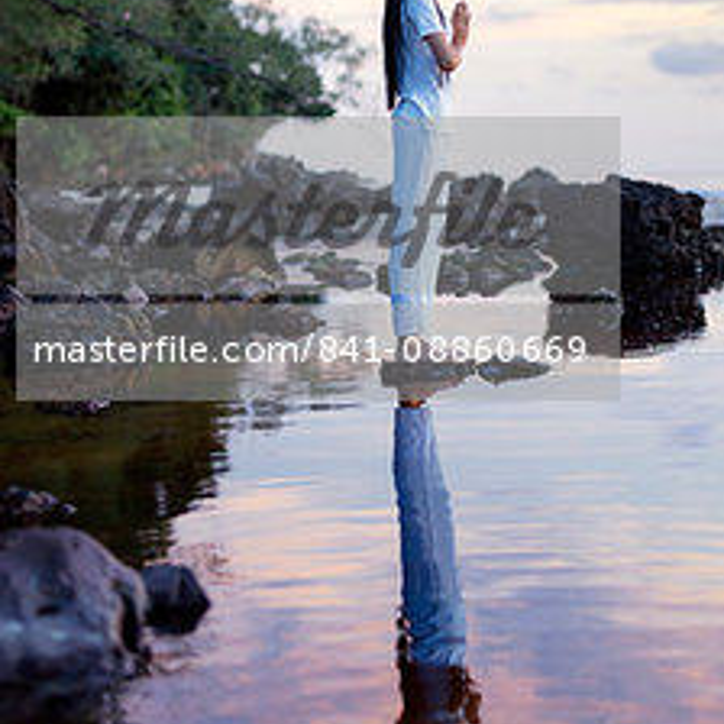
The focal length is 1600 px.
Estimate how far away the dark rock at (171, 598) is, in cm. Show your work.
Edge pixels: (175, 563), (175, 635)
Physical span ≈ 20.4 cm
Span in the image = 635 - 563 = 72 px
Depth = focal length · physical span / span in the image = 1600 · 20.4 / 72 = 453.3 cm
